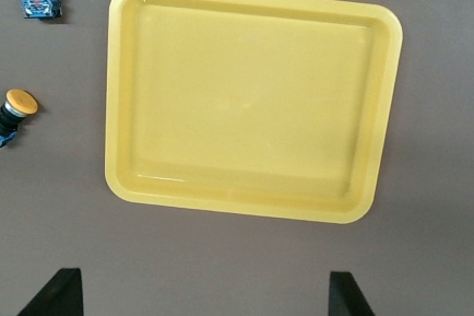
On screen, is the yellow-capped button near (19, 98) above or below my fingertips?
In the shot, the yellow-capped button near (19, 98) is above the fingertips.
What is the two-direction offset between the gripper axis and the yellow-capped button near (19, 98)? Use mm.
The sideways and vertical offset from the gripper's axis to the yellow-capped button near (19, 98) is 252 mm to the left and 54 mm up.
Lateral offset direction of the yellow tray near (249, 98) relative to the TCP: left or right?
In this image, the yellow tray near (249, 98) sits on the gripper's right.
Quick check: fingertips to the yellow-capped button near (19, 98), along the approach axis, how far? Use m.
Along the tool axis, the yellow-capped button near (19, 98) sits beyond the tool tip by 0.357 m.
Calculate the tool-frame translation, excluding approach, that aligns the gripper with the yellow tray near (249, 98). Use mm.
Aligning the claw with the yellow tray near (249, 98) in the gripper's own frame takes 28 mm to the right and 53 mm up.
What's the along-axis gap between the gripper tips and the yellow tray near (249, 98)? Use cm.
The along-axis distance from the fingertips to the yellow tray near (249, 98) works out to 36.4 cm.
